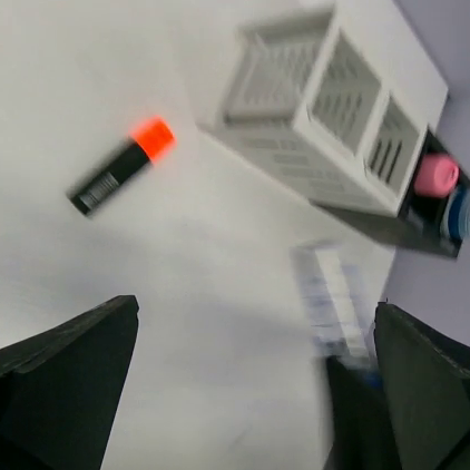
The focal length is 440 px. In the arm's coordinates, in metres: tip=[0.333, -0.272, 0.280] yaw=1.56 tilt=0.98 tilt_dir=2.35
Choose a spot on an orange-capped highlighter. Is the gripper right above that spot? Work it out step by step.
Orange-capped highlighter: at (148, 143)
Going straight down, the gripper lands at: (9, 222)
Offset right in the image ≈ 0.109 m
Offset up in the image ≈ 0.058 m
Image right, in the arm's axes = (cos(yaw), sin(yaw)) = (cos(1.56), sin(1.56)) = (0.011, 1.000)
Image up, in the arm's axes = (-sin(yaw), cos(yaw)) = (-1.000, 0.011)
Move = offset right × image right + offset up × image up = 0.109 × (0.011, 1.000) + 0.058 × (-1.000, 0.011) = (-0.057, 0.110) m
Target = tip + move = (0.333, -0.272) + (-0.057, 0.110) = (0.276, -0.162) m
Length of the move = √((-0.057)² + 0.110²) = 0.124 m
Lined up (within 0.02 m)? 0.124 ≥ 0.02, so no
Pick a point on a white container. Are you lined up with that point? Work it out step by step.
White container: at (341, 120)
Going straight down, the gripper lands at: (9, 222)
Offset right in the image ≈ 0.261 m
Offset up in the image ≈ 0.080 m
Image right, in the arm's axes = (cos(yaw), sin(yaw)) = (cos(1.56), sin(1.56)) = (0.011, 1.000)
Image up, in the arm's axes = (-sin(yaw), cos(yaw)) = (-1.000, 0.011)
Move = offset right × image right + offset up × image up = 0.261 × (0.011, 1.000) + 0.080 × (-1.000, 0.011) = (-0.077, 0.262) m
Target = tip + move = (0.333, -0.272) + (-0.077, 0.262) = (0.256, -0.010) m
Length of the move = √((-0.077)² + 0.262²) = 0.273 m
Lined up (within 0.02 m)? 0.273 ≥ 0.02, so no
